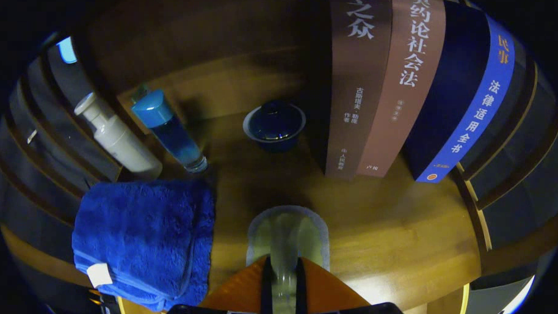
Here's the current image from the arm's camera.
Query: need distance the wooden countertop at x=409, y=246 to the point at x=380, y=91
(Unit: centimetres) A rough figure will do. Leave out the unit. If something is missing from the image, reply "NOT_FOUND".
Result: 18
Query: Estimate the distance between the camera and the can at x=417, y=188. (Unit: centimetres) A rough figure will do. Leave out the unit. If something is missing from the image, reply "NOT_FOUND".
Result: NOT_FOUND
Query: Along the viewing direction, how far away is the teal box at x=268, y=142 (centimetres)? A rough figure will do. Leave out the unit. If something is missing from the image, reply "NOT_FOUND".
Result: NOT_FOUND
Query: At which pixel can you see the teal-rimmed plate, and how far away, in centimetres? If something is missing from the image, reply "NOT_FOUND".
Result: NOT_FOUND
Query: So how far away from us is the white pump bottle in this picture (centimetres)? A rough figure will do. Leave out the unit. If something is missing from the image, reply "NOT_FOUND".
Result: 19
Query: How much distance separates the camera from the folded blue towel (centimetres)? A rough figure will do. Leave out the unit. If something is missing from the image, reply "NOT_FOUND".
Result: 14
